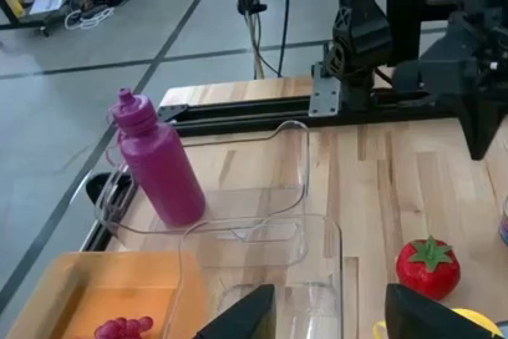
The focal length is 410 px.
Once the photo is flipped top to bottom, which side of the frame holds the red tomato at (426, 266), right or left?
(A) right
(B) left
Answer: (A) right
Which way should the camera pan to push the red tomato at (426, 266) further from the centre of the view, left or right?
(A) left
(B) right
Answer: (A) left
